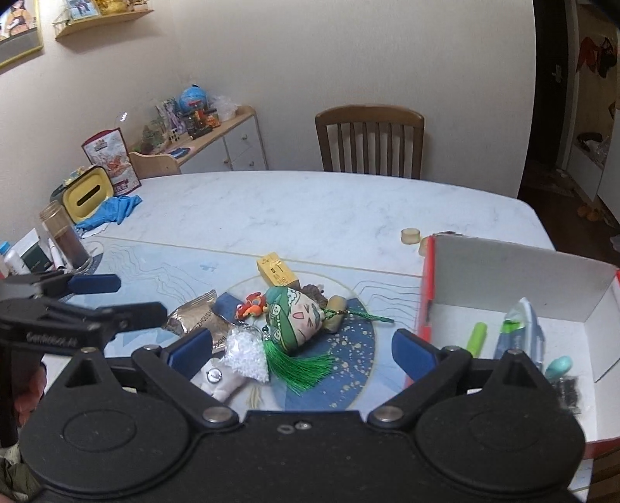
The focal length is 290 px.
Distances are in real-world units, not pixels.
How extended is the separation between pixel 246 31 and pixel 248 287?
122.3 cm

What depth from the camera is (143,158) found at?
0.84 m

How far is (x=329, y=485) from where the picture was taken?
3.8 centimetres

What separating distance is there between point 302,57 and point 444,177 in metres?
0.84

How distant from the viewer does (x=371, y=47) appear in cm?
90.4

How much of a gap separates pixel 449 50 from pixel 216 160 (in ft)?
3.44

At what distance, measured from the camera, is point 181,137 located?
44.80 inches

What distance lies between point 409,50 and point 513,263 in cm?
105.6

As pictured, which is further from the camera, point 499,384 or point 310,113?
point 310,113

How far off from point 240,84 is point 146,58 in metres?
0.48

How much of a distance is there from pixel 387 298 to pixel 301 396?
0.17 m

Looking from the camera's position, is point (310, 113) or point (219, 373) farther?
point (310, 113)

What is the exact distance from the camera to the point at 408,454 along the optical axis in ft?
0.14

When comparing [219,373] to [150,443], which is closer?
[150,443]

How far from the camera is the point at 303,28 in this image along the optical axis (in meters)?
0.91

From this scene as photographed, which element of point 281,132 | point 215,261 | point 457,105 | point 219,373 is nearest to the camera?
point 219,373

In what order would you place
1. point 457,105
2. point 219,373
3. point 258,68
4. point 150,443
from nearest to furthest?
point 150,443
point 219,373
point 457,105
point 258,68

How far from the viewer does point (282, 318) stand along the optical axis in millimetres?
320

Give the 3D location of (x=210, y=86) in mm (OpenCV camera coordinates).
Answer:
(-466, -896, 1202)

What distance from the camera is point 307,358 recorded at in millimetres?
320

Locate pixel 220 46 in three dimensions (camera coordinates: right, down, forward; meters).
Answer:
(-0.392, -1.033, 1.038)

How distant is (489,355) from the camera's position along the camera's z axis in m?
0.28

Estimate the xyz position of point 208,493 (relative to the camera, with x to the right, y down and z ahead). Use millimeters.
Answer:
(-16, 38, 34)
